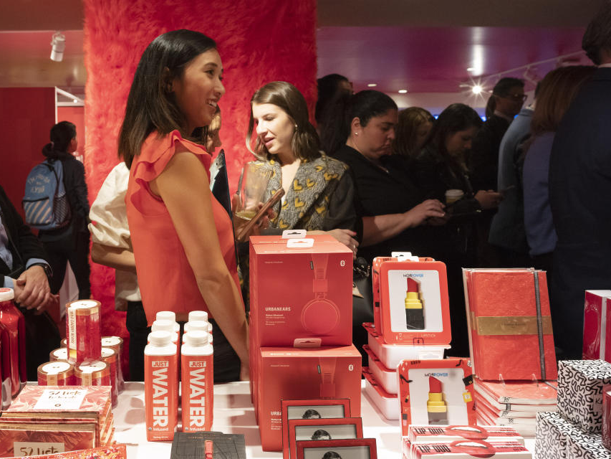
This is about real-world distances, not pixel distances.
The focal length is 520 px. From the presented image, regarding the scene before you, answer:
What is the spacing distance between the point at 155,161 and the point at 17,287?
924 millimetres

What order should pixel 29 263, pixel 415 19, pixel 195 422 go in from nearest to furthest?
pixel 195 422
pixel 29 263
pixel 415 19

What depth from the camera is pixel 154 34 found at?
2251 mm

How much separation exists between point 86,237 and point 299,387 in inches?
70.4

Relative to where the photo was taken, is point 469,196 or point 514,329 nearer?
point 514,329

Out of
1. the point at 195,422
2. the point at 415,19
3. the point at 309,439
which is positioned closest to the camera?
the point at 309,439

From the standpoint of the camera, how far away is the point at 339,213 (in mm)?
2326

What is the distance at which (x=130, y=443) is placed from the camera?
129 centimetres

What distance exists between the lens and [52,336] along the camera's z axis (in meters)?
2.19

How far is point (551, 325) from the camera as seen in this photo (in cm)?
149

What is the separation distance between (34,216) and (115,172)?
120cm

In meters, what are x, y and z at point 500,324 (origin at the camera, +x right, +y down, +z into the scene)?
(0.54, 0.26, 1.46)

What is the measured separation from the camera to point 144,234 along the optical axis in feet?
5.90

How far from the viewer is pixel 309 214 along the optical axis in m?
2.27

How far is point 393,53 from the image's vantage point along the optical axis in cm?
270

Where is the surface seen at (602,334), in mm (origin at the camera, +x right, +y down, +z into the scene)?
(722, 255, 1288)

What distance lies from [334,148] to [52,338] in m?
1.47

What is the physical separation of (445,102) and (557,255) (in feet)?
3.04

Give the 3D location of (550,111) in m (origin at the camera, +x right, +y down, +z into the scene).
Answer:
(1.21, -0.58, 2.61)

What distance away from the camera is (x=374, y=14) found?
2.61 m

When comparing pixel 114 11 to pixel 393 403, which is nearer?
pixel 393 403

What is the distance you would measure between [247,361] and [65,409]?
72 cm

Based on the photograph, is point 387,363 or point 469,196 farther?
point 469,196
